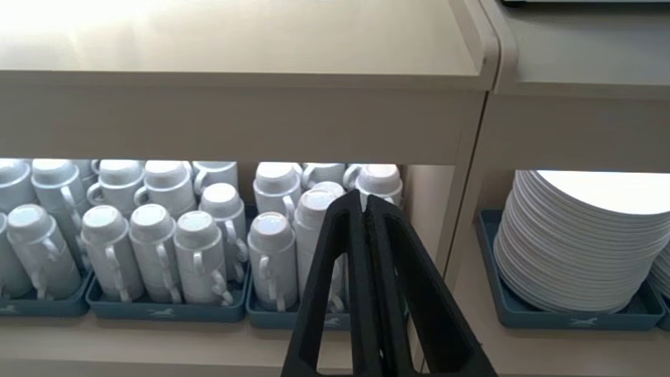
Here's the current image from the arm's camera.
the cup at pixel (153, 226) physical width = 6.6 cm.
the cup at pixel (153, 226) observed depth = 83.2 cm.
